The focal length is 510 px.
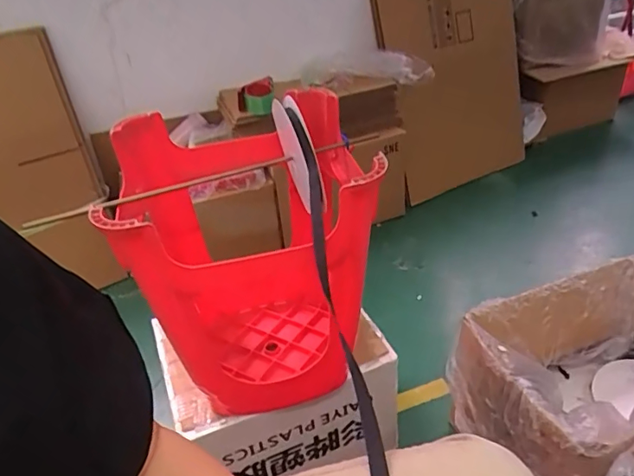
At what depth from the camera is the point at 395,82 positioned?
1.816 m

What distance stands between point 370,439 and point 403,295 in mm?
1211

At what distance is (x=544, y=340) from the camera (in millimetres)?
1060

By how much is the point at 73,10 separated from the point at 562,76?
70.91 inches

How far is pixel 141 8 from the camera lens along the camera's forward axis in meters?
1.494

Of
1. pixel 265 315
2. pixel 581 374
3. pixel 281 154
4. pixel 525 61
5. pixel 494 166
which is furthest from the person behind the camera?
pixel 494 166

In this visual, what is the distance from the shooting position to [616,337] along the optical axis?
3.653ft

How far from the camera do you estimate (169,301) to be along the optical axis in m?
0.675

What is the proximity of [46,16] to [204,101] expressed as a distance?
0.510 m

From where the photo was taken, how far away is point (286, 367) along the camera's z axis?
3.114 feet

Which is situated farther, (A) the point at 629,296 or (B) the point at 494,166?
(B) the point at 494,166

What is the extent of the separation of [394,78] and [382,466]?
1.567m

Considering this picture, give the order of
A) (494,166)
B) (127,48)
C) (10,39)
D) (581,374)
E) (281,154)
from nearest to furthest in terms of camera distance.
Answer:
(281,154), (581,374), (10,39), (127,48), (494,166)

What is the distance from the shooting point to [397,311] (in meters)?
1.617

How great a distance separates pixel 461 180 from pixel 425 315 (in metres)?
0.969

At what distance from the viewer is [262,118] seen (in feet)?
4.930

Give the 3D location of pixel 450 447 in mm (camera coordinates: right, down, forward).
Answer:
(115, 180, 443)

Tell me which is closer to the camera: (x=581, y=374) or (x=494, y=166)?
(x=581, y=374)

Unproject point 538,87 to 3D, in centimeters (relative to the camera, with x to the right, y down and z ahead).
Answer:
(92.8, -62.9, 215.6)

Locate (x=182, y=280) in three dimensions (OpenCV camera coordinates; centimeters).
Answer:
(-16.7, 5.3, 63.8)

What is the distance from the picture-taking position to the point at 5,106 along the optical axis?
4.619 feet

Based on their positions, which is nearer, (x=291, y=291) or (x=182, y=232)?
(x=182, y=232)

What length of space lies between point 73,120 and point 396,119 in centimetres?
101.1
